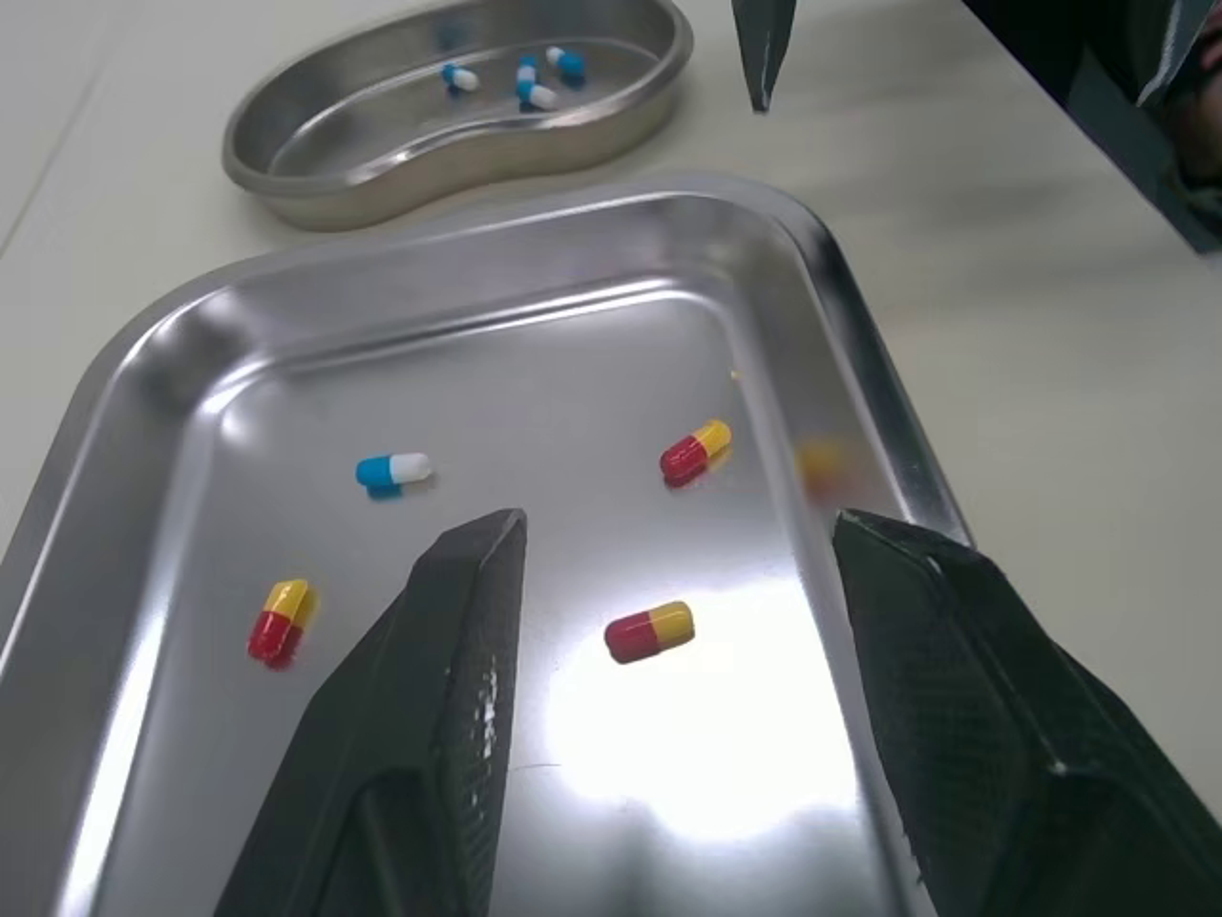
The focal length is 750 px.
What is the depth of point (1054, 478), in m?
0.165
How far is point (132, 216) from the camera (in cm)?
29.4
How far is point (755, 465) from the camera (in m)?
0.181
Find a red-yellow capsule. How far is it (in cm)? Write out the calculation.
Pixel: (642, 635)
Edge pixels: (607, 646), (692, 618)
Span in the image = √((692 - 607)² + (646 - 618)²) = 89 px
Actual span ≈ 1.9 cm
Depth = focal length × actual span / span in the image = 750 × 1.9 / 89 = 16.0 cm
